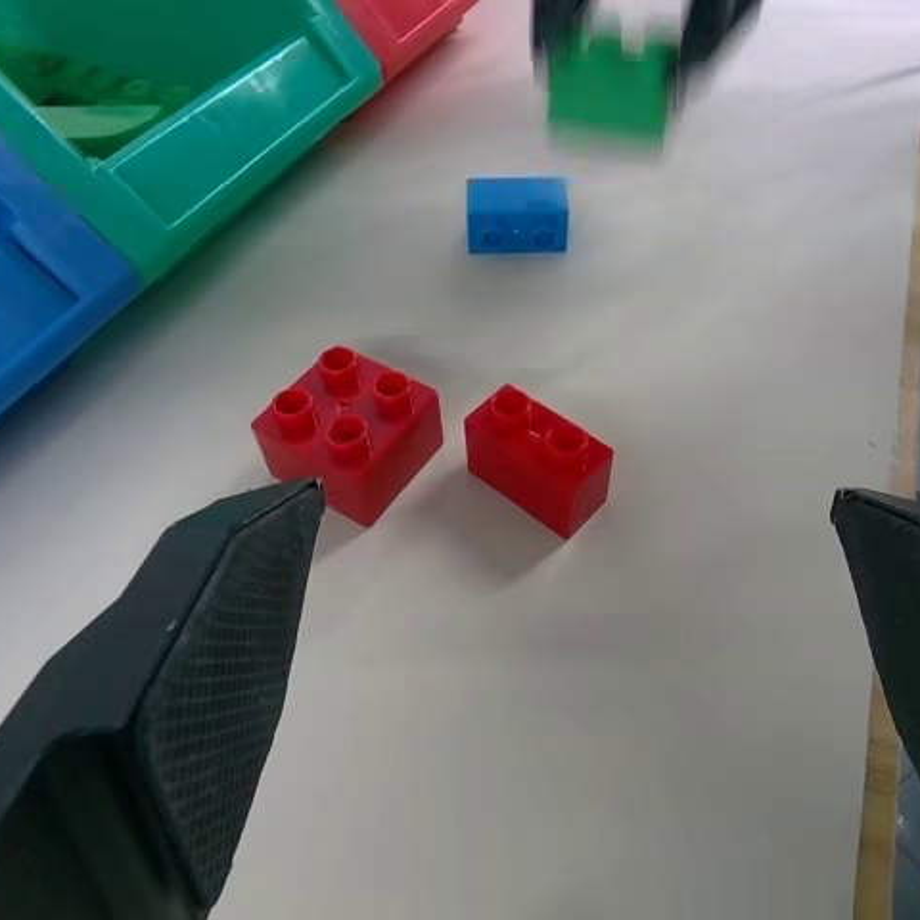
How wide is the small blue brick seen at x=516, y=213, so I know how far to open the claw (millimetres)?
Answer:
33
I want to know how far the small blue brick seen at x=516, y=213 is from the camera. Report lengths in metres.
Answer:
0.240
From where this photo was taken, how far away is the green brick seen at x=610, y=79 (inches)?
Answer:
8.4
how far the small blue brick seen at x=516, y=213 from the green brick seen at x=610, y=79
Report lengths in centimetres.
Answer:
4.8
